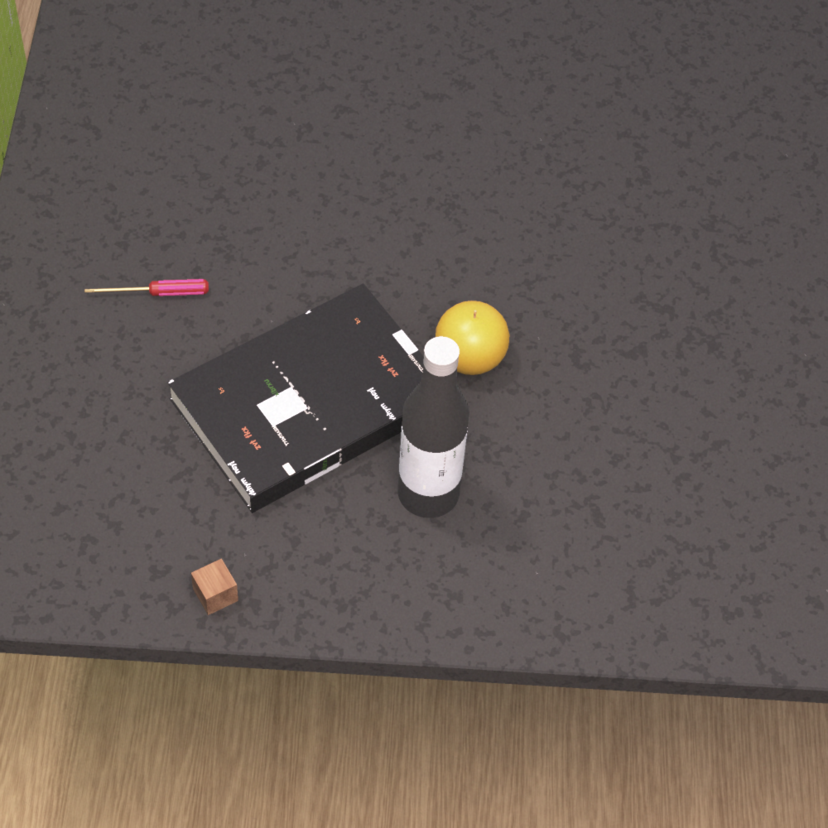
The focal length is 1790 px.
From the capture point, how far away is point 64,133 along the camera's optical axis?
1971mm

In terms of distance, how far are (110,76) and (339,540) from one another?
654 millimetres

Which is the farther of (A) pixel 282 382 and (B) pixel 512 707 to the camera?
(B) pixel 512 707

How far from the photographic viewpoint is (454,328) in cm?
176.6

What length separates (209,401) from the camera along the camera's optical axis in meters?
1.75

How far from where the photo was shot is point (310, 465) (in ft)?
5.61

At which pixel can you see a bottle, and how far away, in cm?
[434,435], 160.0 cm

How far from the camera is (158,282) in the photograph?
1842 millimetres

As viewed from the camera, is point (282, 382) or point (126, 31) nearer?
point (282, 382)

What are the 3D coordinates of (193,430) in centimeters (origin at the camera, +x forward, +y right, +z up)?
(176.0, -21.6, -1.6)

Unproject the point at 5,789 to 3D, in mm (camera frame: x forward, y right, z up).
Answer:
(2226, -507, -466)

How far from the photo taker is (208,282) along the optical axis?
1.85 meters

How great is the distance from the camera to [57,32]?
6.748ft

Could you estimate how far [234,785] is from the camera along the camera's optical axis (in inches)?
88.26

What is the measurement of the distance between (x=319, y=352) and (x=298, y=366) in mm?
27

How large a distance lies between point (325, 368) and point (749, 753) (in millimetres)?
876

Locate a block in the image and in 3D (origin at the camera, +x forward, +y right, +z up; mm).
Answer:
(214, 586), at (1631, -181, -157)

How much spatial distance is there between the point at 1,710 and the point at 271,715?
343mm

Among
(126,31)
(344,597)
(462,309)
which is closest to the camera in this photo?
(344,597)
